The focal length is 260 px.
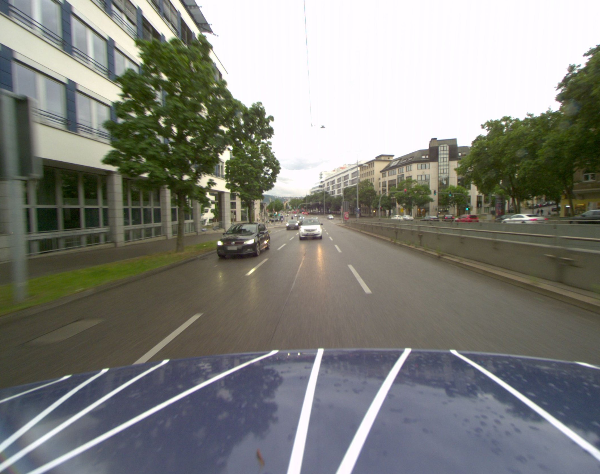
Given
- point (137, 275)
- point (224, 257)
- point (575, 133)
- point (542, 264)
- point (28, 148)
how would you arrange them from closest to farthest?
point (542, 264) → point (28, 148) → point (137, 275) → point (224, 257) → point (575, 133)

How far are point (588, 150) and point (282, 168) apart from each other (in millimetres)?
28556

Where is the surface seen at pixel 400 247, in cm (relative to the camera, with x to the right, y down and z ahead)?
(492, 48, 1220)

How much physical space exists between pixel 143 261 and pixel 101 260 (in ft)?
6.25

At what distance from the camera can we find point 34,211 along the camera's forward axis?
1323 centimetres

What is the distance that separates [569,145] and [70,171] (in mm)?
38292

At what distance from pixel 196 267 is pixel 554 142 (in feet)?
108

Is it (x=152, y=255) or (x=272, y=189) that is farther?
(x=272, y=189)

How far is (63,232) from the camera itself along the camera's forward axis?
48.3 feet

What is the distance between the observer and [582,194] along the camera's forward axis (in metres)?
31.8

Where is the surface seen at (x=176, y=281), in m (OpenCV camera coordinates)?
(-3.47, 1.23, 7.76)

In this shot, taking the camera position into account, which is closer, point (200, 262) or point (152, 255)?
point (200, 262)

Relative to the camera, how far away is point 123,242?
52.5 feet

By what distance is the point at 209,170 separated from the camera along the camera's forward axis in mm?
12309

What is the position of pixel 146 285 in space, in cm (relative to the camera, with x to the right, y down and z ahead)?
(-413, 129, 754)

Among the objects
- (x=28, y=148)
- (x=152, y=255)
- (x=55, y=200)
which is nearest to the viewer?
(x=28, y=148)

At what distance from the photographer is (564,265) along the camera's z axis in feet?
14.2

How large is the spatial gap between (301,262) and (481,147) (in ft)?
129

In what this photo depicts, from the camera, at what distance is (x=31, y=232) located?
13159 mm

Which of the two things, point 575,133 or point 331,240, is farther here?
point 575,133

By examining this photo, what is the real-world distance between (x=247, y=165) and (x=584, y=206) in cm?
4474

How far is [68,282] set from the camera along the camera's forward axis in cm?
756

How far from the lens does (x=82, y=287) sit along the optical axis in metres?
6.96
